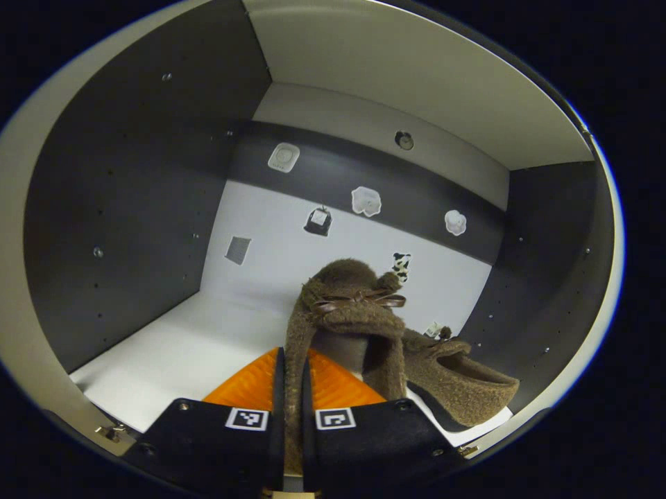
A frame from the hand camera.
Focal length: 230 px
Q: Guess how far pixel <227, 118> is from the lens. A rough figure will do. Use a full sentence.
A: The distance from the camera to pixel <227, 118> comes out to 20 cm.
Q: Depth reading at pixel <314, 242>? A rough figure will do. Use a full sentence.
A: Pixel <314, 242> is at a depth of 31 cm.
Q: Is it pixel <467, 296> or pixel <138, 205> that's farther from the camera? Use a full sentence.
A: Checking pixel <467, 296> against pixel <138, 205>, the farther from the camera turns out to be pixel <467, 296>.
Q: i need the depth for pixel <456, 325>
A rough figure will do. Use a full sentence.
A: Along the camera's viewing axis, pixel <456, 325> is 36 cm out.
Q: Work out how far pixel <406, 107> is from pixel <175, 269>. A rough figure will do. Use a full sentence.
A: Between pixel <406, 107> and pixel <175, 269>, the distance is 43 cm.
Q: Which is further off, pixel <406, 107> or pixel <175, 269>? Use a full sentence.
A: For pixel <406, 107> versus pixel <175, 269>, the deeper object is pixel <406, 107>.
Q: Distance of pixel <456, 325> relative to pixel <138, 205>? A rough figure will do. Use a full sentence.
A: Measured point to point, pixel <138, 205> and pixel <456, 325> are 50 cm apart.
